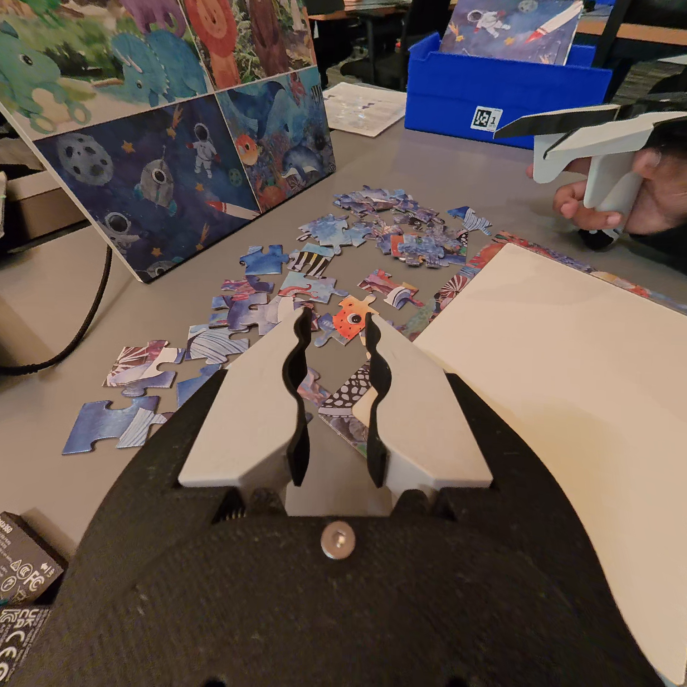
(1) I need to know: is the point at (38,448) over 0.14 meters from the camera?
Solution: Yes
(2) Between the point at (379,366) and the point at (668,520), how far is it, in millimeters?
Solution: 197 millimeters
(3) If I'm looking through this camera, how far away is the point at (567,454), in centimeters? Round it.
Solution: 18 centimeters
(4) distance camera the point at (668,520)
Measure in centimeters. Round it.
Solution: 16 centimeters
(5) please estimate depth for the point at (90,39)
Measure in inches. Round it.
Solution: 8 inches
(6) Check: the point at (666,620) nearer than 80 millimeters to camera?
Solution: No
